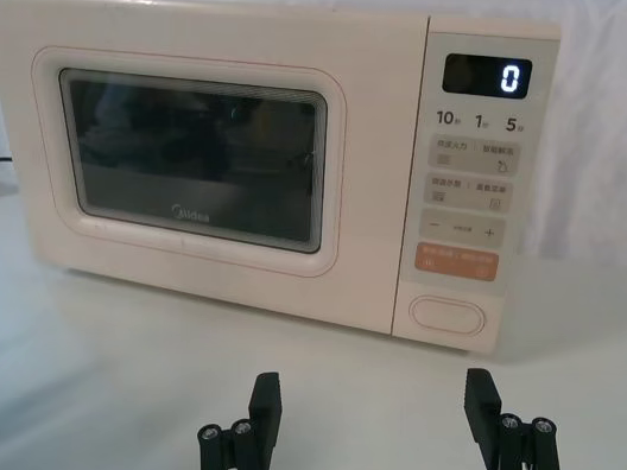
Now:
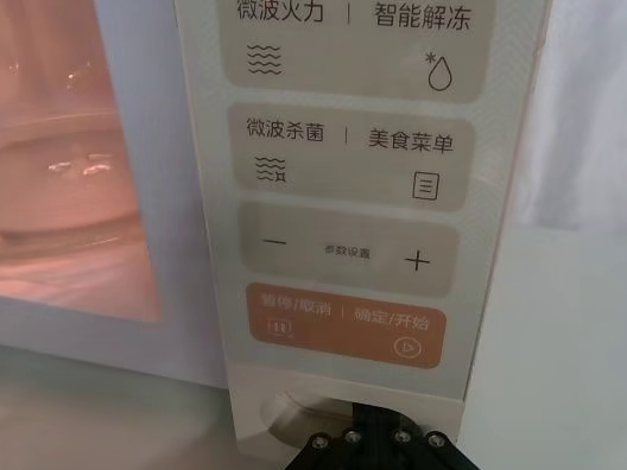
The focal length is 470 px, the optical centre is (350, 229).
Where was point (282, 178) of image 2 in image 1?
[442, 199]
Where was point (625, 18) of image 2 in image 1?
[594, 129]
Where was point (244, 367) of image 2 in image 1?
[406, 284]
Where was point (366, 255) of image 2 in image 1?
[470, 230]
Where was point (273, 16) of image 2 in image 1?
[449, 146]
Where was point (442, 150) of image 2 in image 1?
[501, 191]
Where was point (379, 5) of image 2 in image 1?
[484, 146]
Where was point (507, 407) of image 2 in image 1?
[521, 336]
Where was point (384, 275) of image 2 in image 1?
[476, 239]
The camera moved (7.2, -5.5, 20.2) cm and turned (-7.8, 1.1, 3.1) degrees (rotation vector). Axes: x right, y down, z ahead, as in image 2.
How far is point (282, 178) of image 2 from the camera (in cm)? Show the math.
Match in image 1: (442, 199)
Lens distortion: small
Without the rotation = (442, 199) rotated by (7.8, -1.1, -3.1) degrees = (431, 129)
Disparity in x = 431 - 282 = 149 px
Pixels from centre = 431 - 350 = 81 px
Depth = (focal length × move right - pixels from centre × move ahead) / disparity = (470 × 7.2 - 81 × 20.2) / 149 = (3384 - 1636.2) / 149 = 1747.8 / 149 = 11.7 cm
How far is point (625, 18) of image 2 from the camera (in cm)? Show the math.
Match in image 1: (594, 129)
Lens distortion: small
Without the rotation = (594, 129) rotated by (7.8, -1.1, -3.1) degrees = (585, 48)
Disparity in x = 585 - 625 = -40 px
Pixels from centre = 585 - 350 = 235 px
Depth = (focal length × move right - pixels from centre × move ahead) / disparity = (470 × 7.2 - 235 × 20.2) / (-40) = (3384 - 4747) / (-40) = -1363 / (-40) = 34.1 cm
